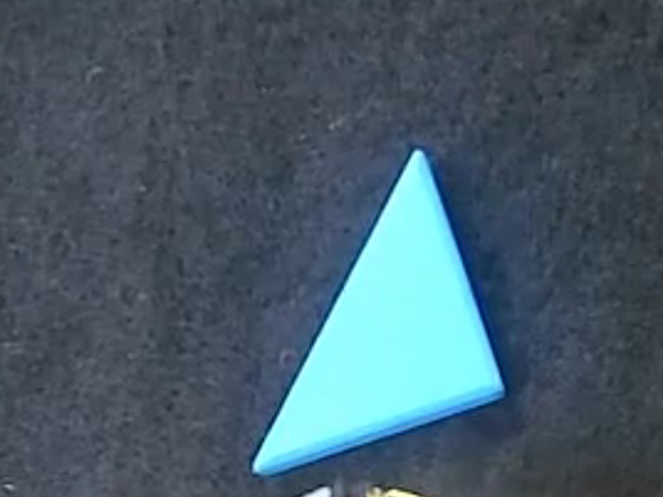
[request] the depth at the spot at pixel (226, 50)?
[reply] 0.166 metres
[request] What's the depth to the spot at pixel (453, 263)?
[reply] 0.143 metres
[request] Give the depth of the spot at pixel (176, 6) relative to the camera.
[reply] 0.170 metres
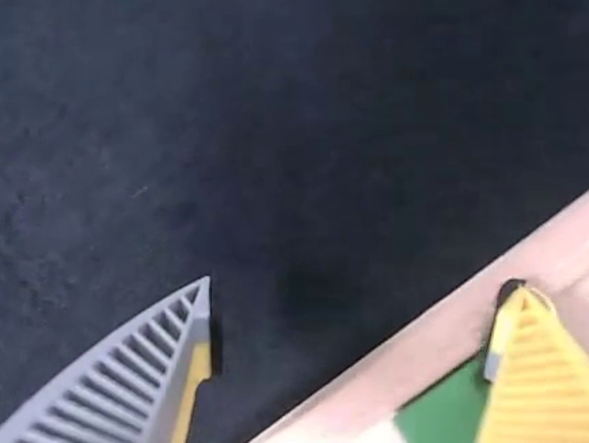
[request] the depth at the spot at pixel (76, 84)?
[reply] 0.130 metres
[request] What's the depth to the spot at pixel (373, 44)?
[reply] 0.122 metres
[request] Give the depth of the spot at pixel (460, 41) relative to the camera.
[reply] 0.121 metres
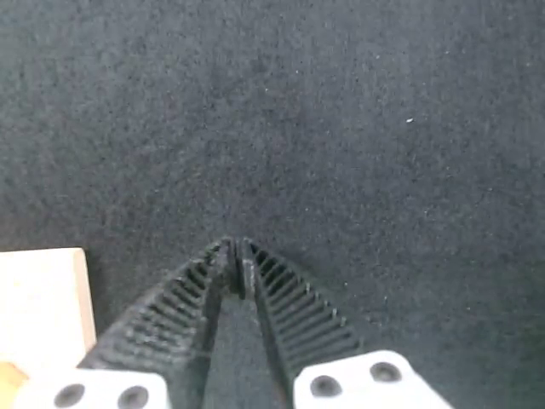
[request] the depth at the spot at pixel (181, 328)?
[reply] 0.088 metres
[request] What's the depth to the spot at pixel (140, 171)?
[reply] 0.137 metres
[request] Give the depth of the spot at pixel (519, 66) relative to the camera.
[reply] 0.132 metres
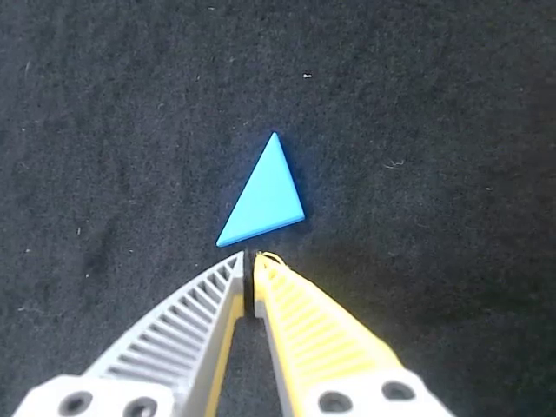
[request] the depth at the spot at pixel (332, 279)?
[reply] 0.140 metres
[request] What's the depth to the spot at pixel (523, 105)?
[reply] 0.139 metres
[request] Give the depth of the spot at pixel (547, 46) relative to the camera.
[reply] 0.141 metres
